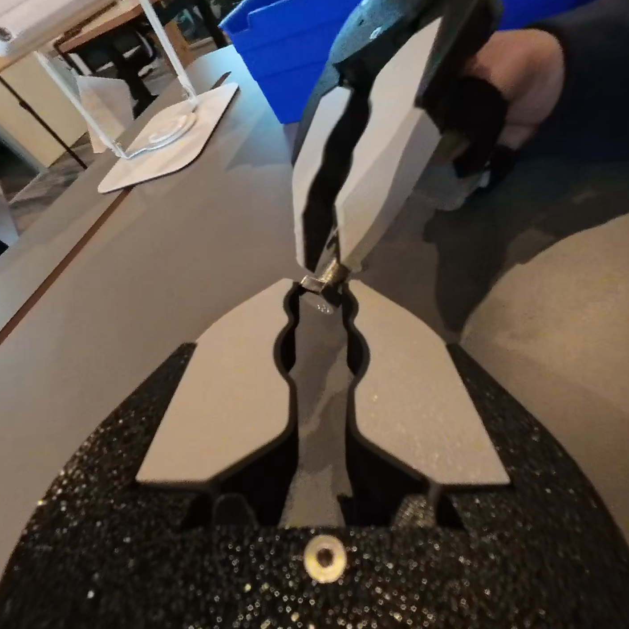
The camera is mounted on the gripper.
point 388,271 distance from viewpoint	0.218 metres
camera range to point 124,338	0.277 metres
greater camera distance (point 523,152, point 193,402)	point 523,152
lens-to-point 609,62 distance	0.164 metres
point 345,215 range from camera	0.127 metres
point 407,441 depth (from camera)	0.070 metres
